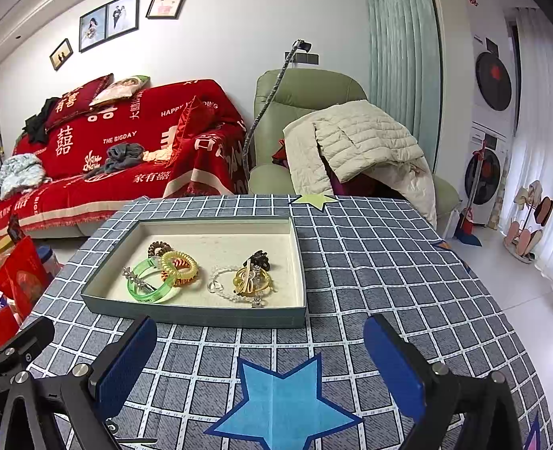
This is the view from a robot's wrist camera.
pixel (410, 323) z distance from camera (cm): 25.7
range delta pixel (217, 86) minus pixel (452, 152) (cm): 36.7
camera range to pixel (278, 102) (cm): 130.1
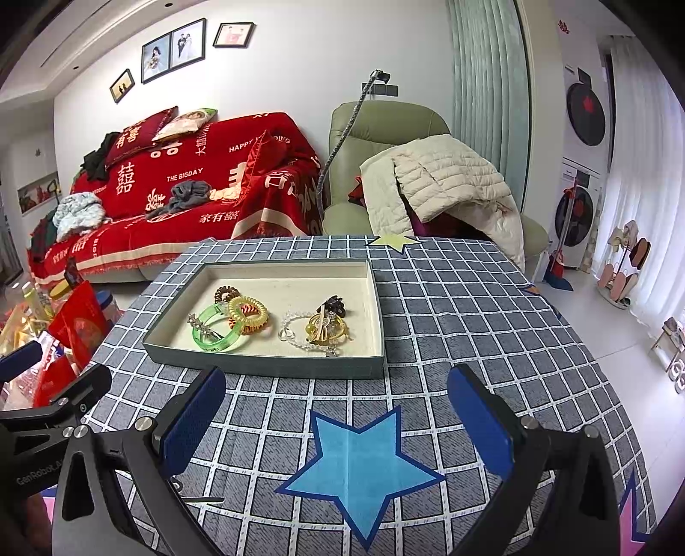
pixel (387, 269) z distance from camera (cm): 45.6
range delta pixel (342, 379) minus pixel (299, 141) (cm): -120.9
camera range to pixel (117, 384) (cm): 23.7
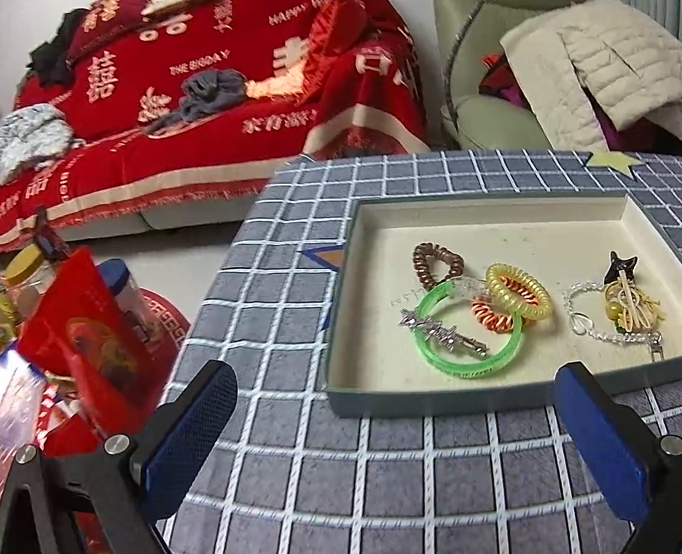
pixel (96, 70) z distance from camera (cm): 147.8
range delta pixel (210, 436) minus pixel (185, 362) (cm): -19.2
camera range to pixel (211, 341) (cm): 29.8
